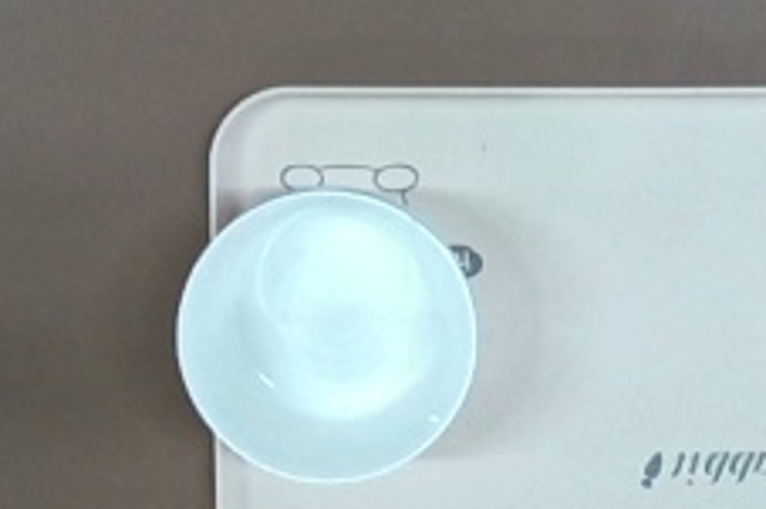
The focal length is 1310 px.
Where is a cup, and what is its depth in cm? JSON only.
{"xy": [325, 308], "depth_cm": 55.8}
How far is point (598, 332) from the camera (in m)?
0.577
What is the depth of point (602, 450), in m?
0.582
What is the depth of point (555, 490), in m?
0.583
